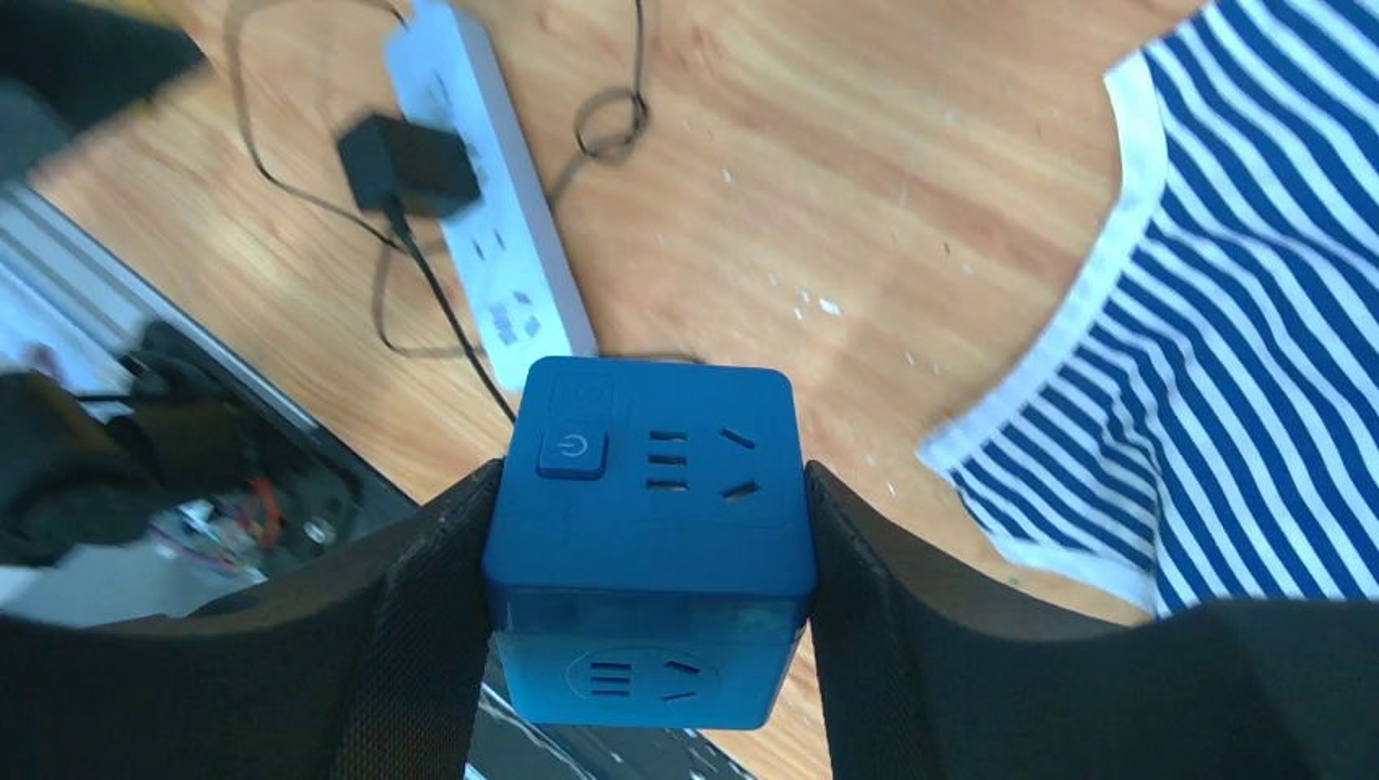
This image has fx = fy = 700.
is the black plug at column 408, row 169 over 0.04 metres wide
yes

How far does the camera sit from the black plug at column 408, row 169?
Approximately 0.274 metres.

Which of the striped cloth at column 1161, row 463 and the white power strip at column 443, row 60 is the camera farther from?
That's the white power strip.

